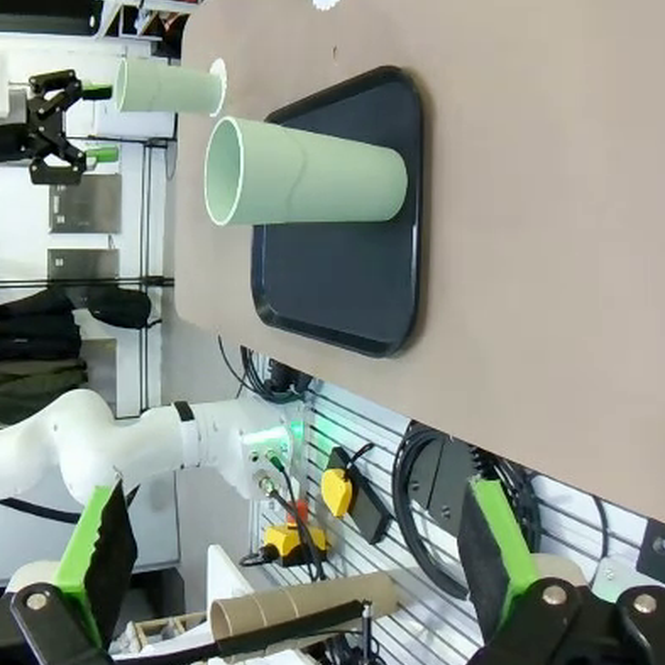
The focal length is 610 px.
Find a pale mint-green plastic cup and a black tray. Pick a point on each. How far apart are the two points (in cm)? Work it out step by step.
Pale mint-green plastic cup: at (271, 175), depth ≈ 44.8 cm
Black tray: at (335, 283), depth ≈ 63.2 cm
Offset in the image plane ≈ 9.4 cm
Depth offset = 63.2 − 44.8 = 18.4 cm
Distance = √(offset in the image plane² + depth offset²) = √(9.4² + 18.4²) = 20.7 cm
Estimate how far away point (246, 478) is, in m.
1.020
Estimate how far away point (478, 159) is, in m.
0.436
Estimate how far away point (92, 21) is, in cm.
403.1
